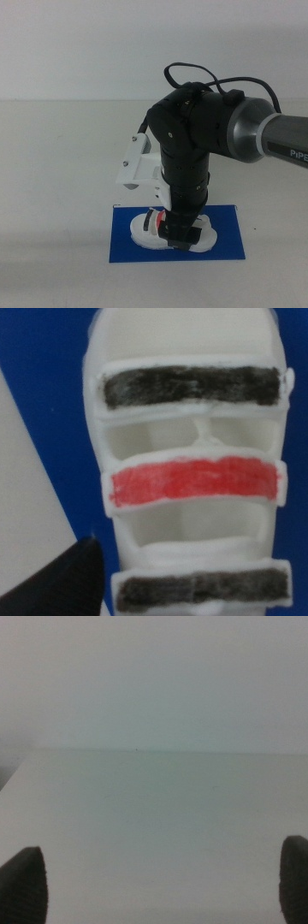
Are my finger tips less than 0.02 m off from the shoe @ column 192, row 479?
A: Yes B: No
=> B
